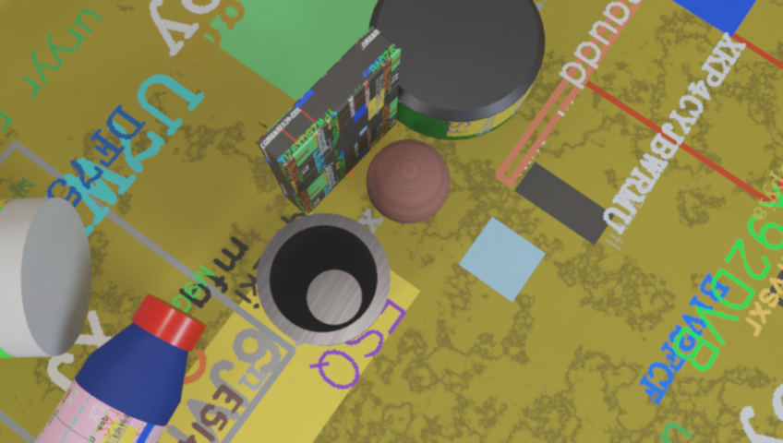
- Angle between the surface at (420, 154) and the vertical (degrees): 61
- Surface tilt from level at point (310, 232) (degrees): 87
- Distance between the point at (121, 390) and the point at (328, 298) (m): 0.100
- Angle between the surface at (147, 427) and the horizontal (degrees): 58
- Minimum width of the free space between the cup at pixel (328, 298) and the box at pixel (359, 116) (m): 0.017
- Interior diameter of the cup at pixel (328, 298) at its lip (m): 0.042
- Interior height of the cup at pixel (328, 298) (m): 0.067
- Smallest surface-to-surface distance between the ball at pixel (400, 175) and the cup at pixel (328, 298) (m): 0.022
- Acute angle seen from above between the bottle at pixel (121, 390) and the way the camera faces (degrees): 24
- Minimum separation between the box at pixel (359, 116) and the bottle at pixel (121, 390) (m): 0.069
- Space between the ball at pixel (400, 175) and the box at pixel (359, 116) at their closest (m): 0.008
